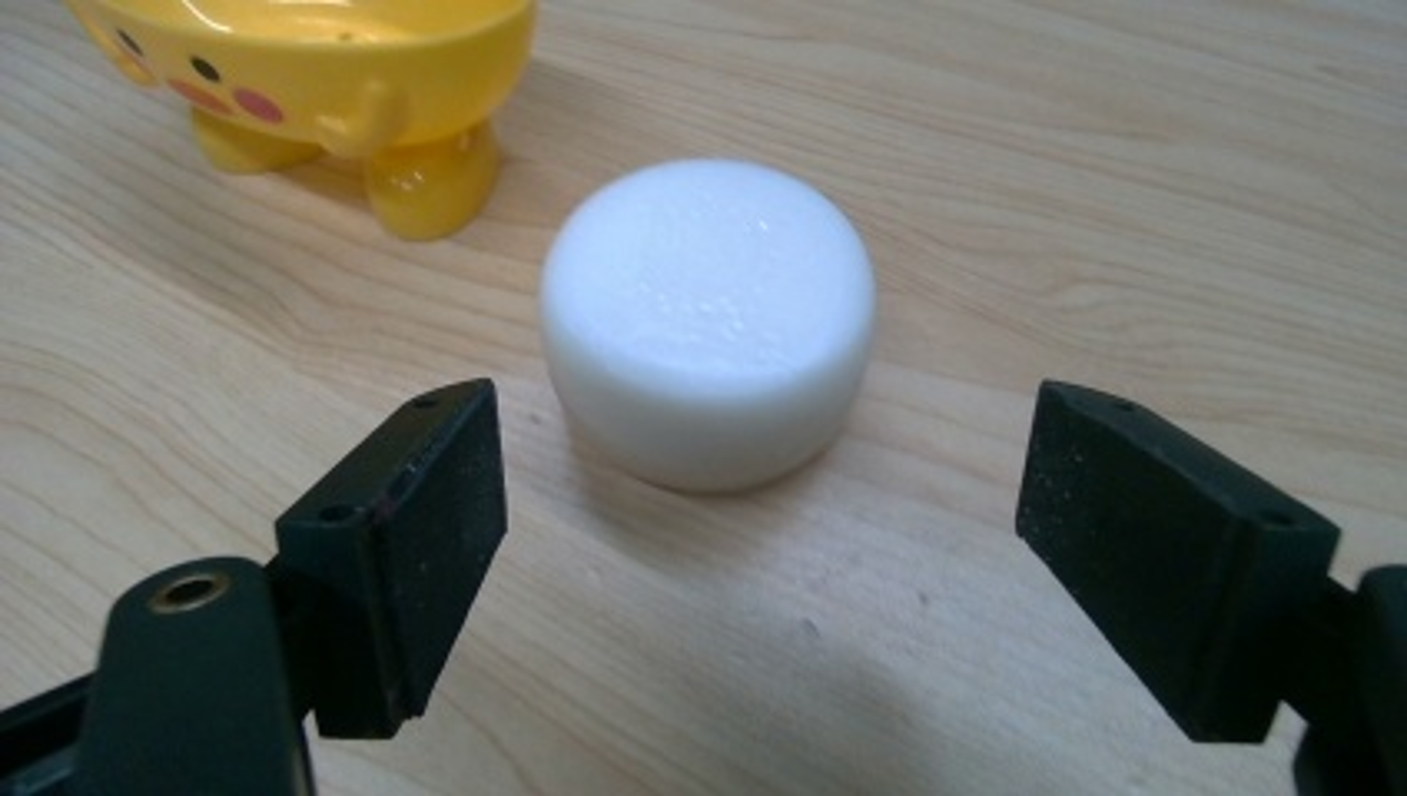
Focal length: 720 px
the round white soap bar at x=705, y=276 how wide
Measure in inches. 2.3
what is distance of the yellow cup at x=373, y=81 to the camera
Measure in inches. 5.6
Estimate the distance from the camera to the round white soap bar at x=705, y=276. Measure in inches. 5.2
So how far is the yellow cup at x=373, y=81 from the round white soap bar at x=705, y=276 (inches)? 3.1
